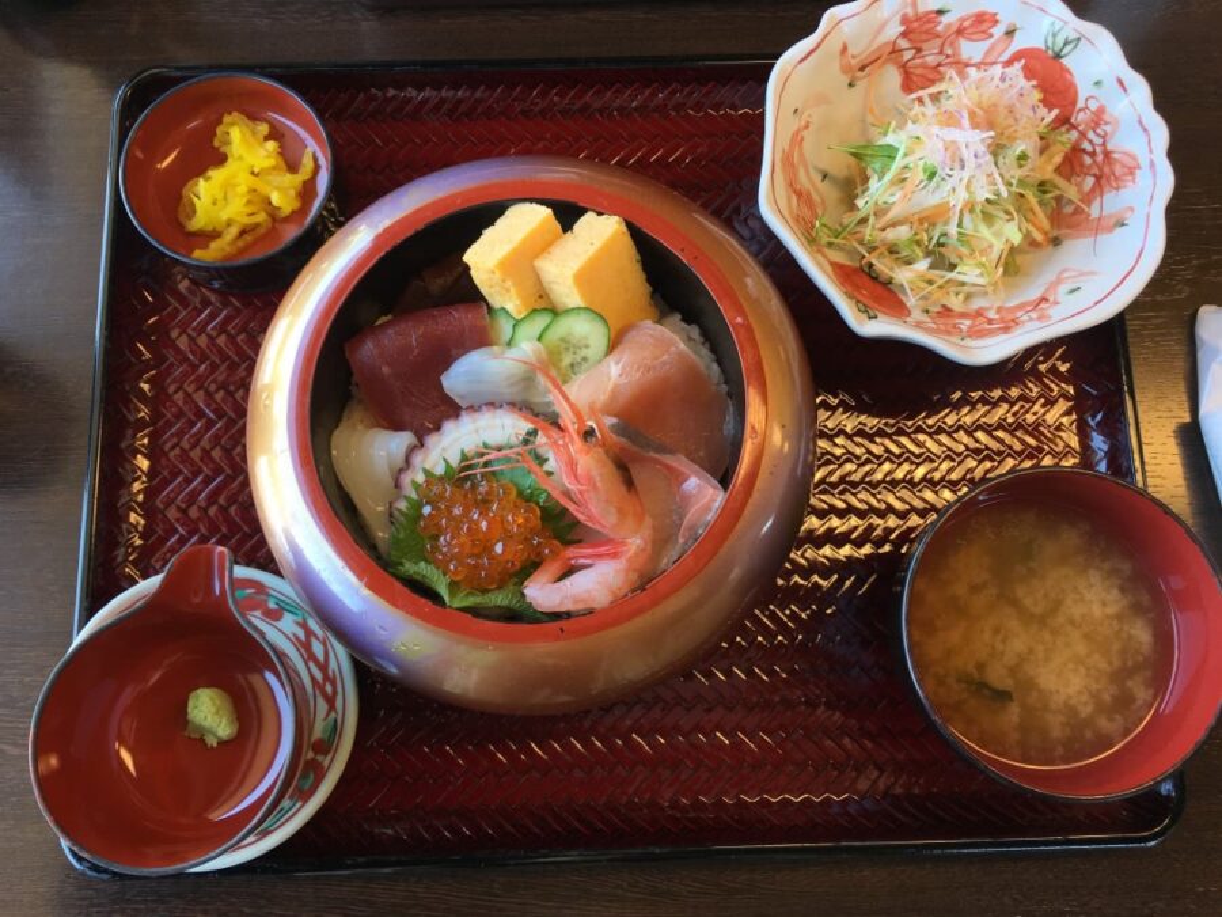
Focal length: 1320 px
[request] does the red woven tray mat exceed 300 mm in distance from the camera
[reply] Yes.
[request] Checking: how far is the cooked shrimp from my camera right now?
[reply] 437 mm.
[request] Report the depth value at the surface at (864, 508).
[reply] 503 mm.
